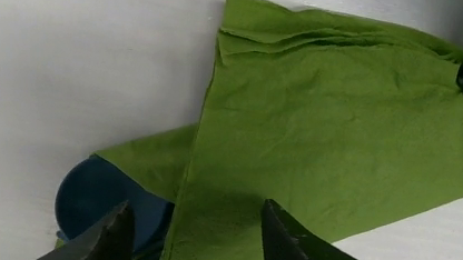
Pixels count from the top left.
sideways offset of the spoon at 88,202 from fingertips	4.1 centimetres left
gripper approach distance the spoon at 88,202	1.2 centimetres
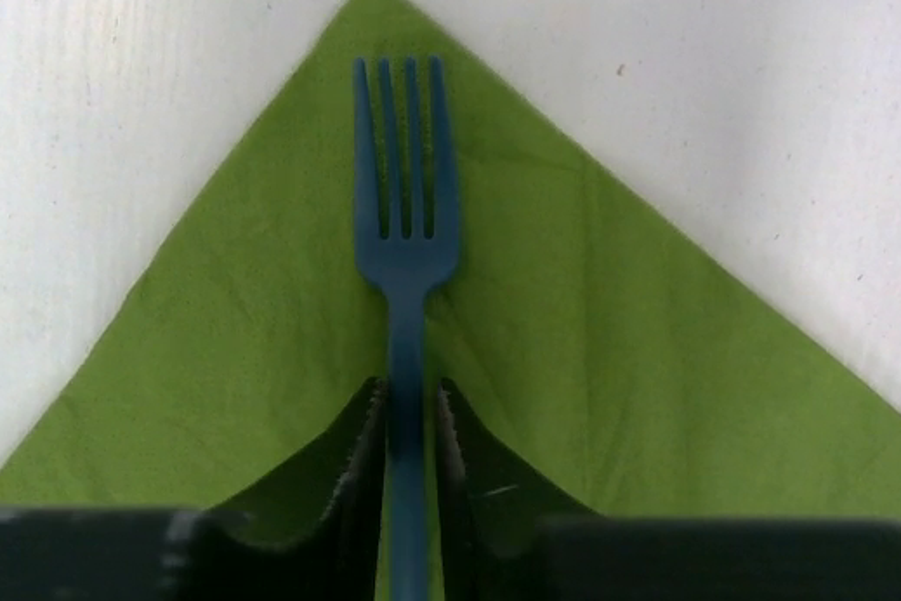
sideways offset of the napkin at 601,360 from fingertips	4.1 centimetres right
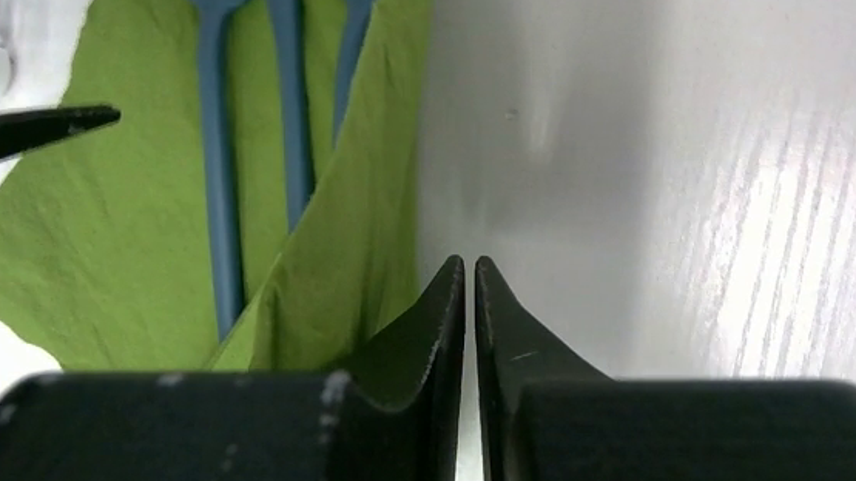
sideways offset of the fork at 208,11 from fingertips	7.1 centimetres left
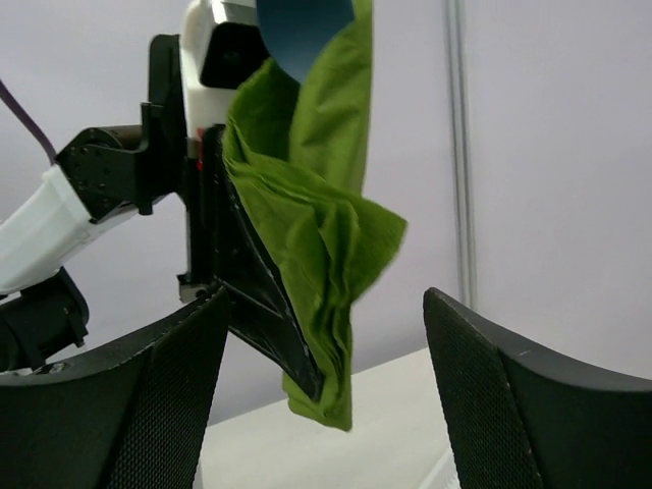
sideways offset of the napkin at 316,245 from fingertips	0.3 centimetres left
